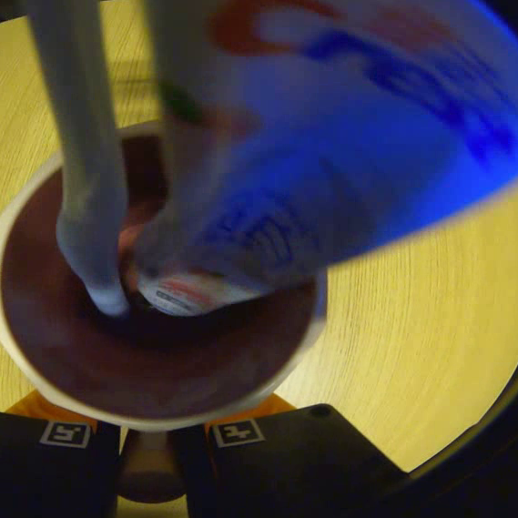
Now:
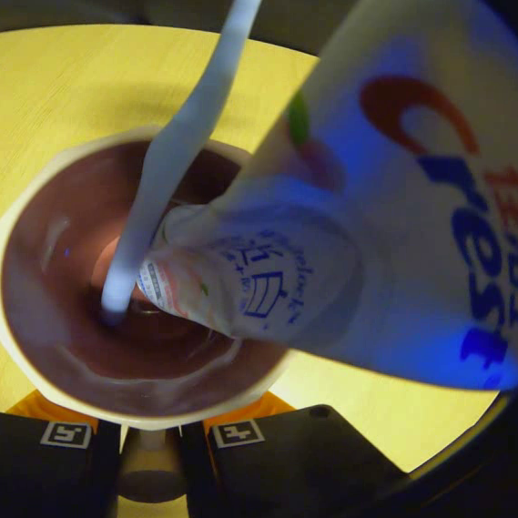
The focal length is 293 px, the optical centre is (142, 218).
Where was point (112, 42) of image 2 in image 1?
out of view
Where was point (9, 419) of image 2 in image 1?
on the gripper
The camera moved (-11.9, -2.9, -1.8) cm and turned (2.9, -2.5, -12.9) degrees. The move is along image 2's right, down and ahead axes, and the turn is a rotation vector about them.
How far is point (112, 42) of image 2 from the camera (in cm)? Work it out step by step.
In image 1: out of view, so can't triangulate
Estimated depth: about 32.1 cm
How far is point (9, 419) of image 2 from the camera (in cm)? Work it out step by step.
In image 1: it moves with the camera, so can't triangulate
Estimated depth: about 6.0 cm
